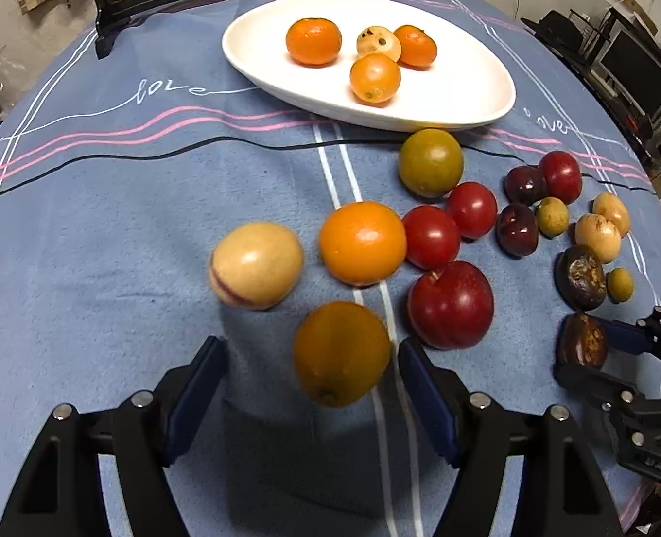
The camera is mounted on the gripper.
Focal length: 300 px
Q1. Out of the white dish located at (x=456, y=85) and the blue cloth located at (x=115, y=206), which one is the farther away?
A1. The white dish is the farther one.

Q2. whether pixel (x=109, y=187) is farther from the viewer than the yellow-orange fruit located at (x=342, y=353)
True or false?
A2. true

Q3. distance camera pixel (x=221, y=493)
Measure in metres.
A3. It's 0.096 m away.

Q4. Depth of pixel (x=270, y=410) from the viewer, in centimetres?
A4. Roughly 11.4 cm.

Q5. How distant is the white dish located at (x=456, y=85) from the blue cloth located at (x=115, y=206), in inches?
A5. Estimated: 11.1 in.

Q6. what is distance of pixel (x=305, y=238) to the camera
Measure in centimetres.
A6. 14.8 cm from the camera.

